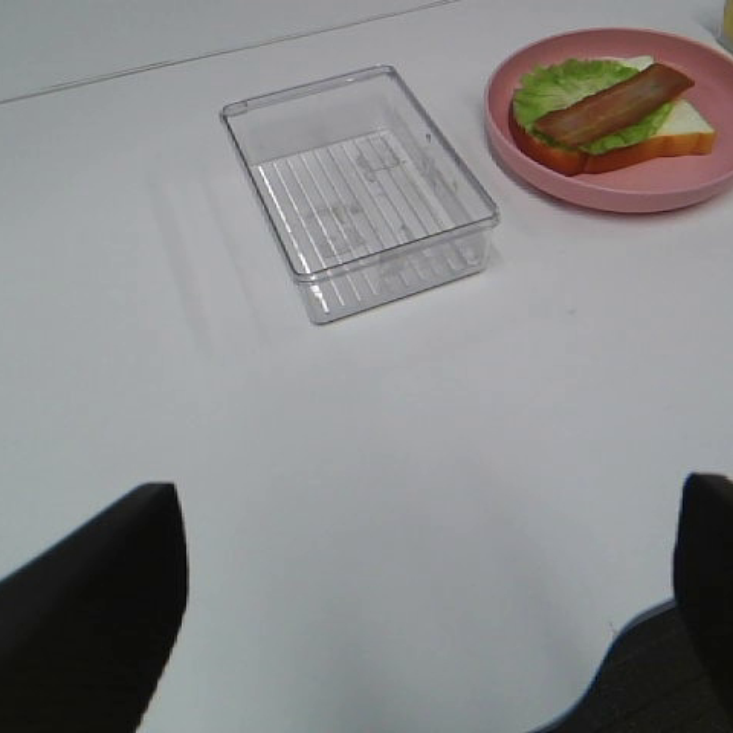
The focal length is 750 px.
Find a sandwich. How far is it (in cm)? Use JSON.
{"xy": [585, 115], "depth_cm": 55.3}
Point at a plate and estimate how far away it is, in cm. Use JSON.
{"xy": [727, 95], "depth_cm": 58.9}
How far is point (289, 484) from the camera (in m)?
0.399
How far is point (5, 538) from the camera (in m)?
0.382
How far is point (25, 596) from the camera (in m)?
0.083
